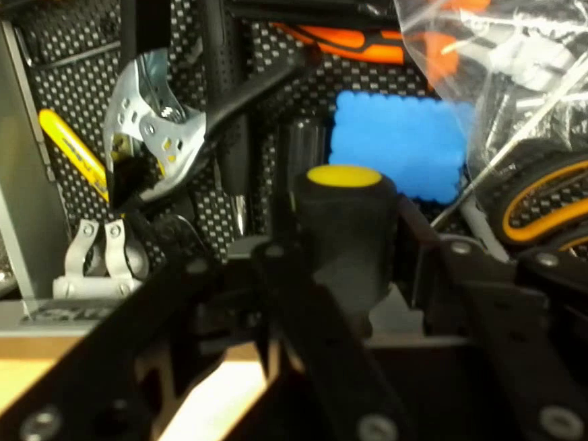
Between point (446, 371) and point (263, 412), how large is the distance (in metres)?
0.03

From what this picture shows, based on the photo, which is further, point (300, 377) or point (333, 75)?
point (333, 75)

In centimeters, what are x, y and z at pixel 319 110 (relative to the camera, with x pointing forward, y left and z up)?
(26.0, -1.3, 5.8)

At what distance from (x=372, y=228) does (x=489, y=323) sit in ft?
0.18

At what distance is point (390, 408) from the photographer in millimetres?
72

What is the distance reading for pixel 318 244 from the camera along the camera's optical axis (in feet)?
0.47

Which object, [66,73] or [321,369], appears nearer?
[321,369]

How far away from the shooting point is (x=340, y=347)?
0.279 feet

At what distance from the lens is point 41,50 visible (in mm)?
277

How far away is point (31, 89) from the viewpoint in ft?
0.94

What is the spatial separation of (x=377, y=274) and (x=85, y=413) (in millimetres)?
94

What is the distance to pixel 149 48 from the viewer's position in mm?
241

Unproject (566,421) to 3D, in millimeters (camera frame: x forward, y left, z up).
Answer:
(71, -38, -28)

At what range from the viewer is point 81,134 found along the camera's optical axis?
29.0 centimetres

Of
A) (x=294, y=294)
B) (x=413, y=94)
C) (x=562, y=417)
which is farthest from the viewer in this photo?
(x=413, y=94)

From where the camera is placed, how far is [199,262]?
0.12m

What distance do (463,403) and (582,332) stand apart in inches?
1.87

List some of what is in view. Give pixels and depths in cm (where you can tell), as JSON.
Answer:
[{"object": "screwdriver", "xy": [345, 223], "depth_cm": 14.4}, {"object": "plastic bag", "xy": [550, 73]}, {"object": "spring clamp", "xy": [153, 130], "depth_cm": 25.1}, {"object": "blue block", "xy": [402, 143], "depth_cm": 23.9}]
